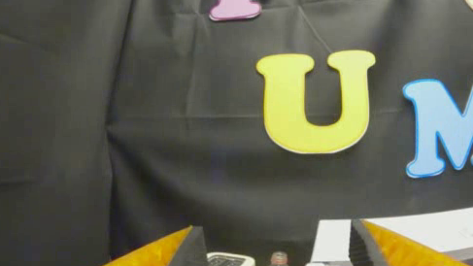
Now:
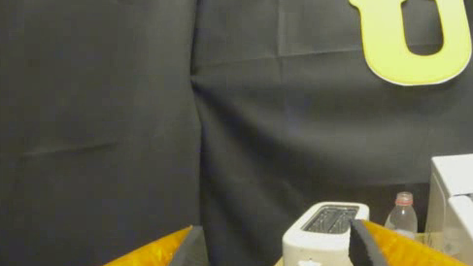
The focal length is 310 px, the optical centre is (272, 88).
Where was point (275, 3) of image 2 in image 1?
[189, 63]
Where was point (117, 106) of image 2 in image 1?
[35, 151]
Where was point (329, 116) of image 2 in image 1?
[226, 175]
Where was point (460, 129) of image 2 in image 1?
[354, 194]
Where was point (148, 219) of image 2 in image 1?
[61, 254]
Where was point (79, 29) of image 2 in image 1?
[7, 78]
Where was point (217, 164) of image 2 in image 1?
[125, 209]
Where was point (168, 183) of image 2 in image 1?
[79, 223]
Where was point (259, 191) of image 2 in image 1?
hidden
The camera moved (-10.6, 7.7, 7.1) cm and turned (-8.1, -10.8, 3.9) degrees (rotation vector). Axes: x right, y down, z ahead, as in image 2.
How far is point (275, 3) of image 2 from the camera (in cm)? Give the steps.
Match in image 1: (189, 63)
Lens distortion: too large to triangulate
Depth by eye ~ 93.9 cm
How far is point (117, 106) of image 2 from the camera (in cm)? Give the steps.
Match in image 1: (35, 151)
Lens distortion: too large to triangulate
Depth by eye ~ 67.4 cm
